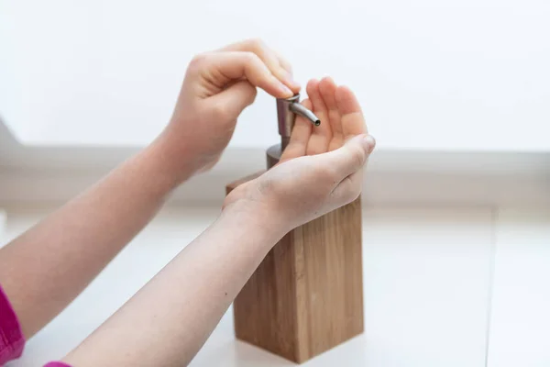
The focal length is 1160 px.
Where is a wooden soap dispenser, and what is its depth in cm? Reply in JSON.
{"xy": [305, 274], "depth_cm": 77.6}
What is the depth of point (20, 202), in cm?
105.9
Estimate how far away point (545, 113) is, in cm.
93.7
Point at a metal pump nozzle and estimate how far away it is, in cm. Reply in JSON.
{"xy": [291, 116], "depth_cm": 81.1}
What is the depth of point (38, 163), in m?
1.051
